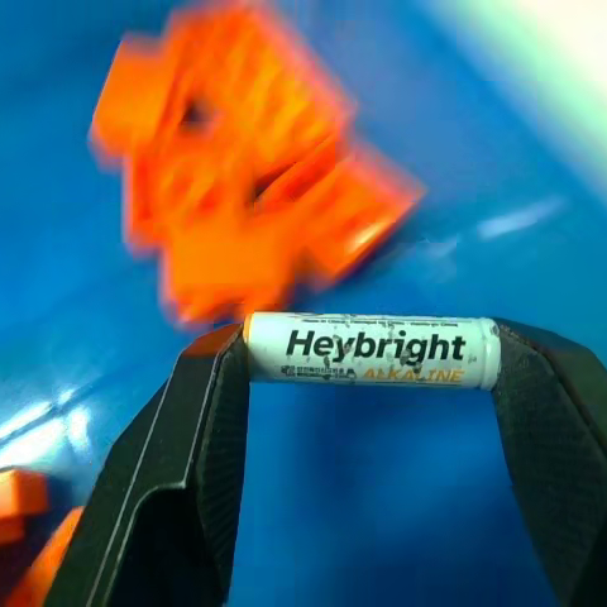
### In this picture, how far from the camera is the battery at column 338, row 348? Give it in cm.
Roughly 9.4 cm.

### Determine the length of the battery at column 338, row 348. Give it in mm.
Roughly 47 mm.

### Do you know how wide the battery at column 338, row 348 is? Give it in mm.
Roughly 13 mm.

